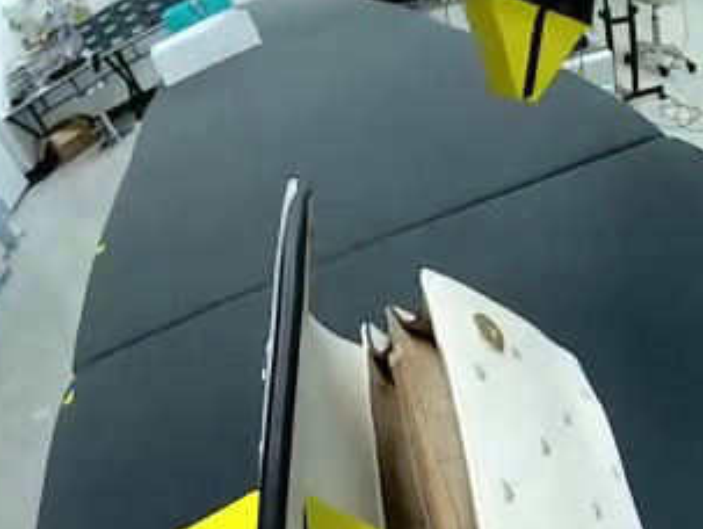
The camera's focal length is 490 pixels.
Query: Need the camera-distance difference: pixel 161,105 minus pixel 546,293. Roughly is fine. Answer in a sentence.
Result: Pixel 161,105 is farther by 0.80 m.
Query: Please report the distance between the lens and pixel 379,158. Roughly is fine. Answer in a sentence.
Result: The depth is 0.57 m.
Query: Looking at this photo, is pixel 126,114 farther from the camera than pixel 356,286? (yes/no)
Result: Yes
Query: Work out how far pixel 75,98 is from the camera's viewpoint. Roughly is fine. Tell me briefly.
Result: About 4.13 m from the camera.
